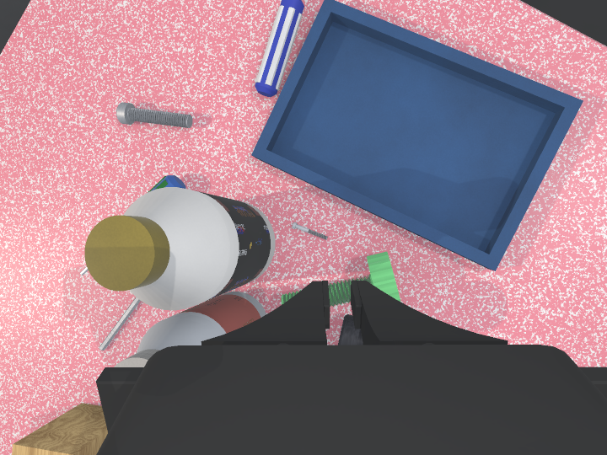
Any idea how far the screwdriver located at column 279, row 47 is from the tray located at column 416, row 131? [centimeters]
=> 10.9 cm
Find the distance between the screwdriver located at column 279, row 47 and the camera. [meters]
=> 0.290 m
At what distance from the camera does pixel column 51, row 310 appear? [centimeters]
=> 33.3 cm
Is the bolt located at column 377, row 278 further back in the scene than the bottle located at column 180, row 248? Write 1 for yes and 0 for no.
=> 1
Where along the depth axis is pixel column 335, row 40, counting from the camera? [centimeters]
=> 29.8 cm
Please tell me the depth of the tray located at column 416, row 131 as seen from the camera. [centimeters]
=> 28.9 cm
